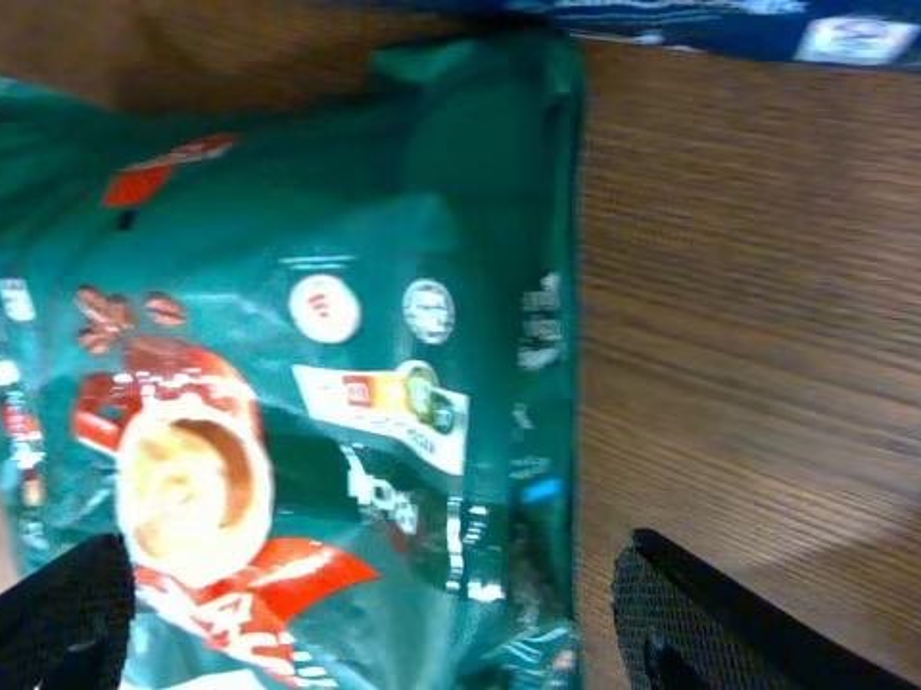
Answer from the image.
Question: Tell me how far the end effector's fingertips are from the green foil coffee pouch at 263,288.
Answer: The gap is 2.6 inches.

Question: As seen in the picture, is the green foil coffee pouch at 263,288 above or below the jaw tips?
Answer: The green foil coffee pouch at 263,288 appears above the jaw tips in the picture.

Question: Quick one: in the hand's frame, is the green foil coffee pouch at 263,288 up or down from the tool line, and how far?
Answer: It's 1.0 inches up.

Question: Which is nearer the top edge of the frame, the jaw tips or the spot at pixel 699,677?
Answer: The jaw tips are closer to the top edge than the spot at pixel 699,677.

